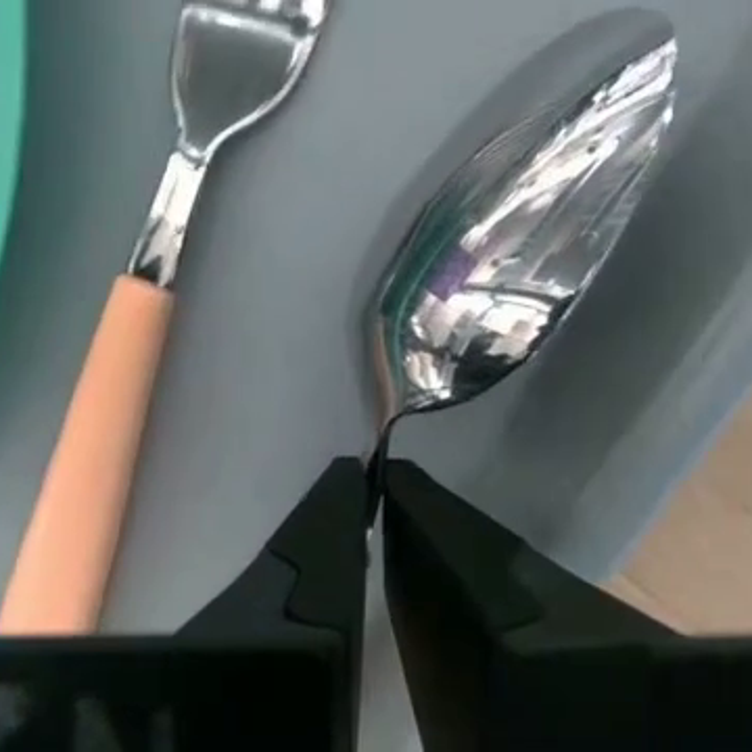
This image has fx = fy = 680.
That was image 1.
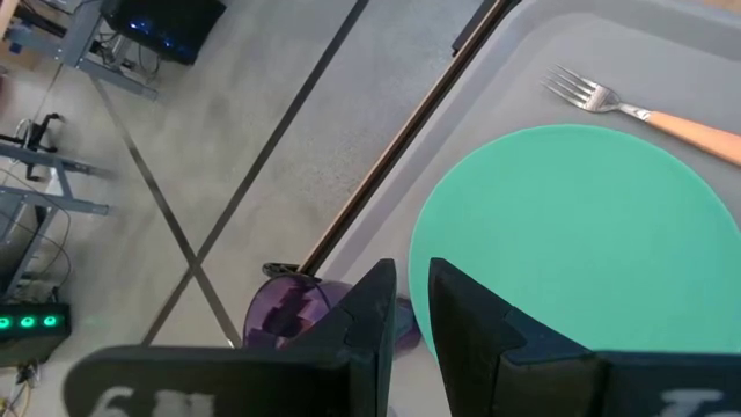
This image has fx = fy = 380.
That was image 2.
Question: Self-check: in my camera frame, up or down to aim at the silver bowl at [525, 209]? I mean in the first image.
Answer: up

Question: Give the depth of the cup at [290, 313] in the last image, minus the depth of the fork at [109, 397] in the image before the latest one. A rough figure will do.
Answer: 16 centimetres

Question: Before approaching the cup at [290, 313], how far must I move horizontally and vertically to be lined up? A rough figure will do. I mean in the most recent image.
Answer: left: 8 centimetres; down: 12 centimetres

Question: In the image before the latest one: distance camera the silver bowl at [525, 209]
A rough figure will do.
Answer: approx. 10 centimetres

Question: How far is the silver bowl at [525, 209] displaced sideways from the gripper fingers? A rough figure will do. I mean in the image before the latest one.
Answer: right: 2 centimetres

